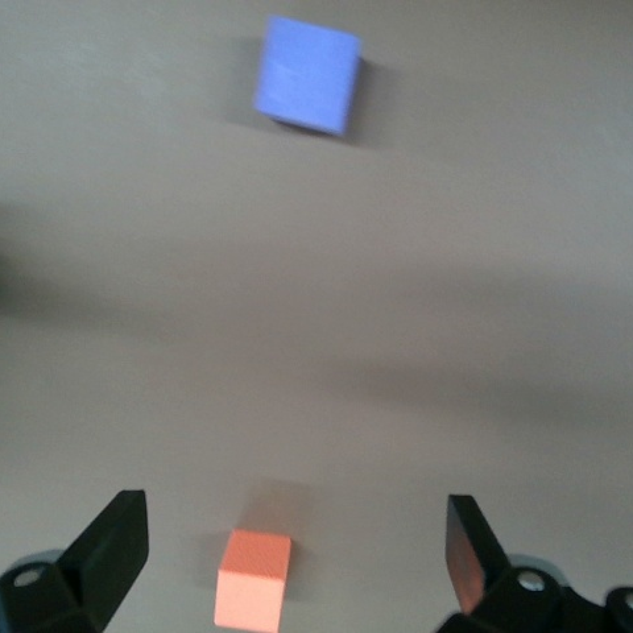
Q: If the image is read out row by row starting from the top, is the purple block located at (306, 73) reached before the orange block located at (253, 596)?
A: Yes
Q: Seen from the wrist camera, if the gripper carried a box over to the orange block located at (253, 596), which way would the gripper move, right or left?
A: Left
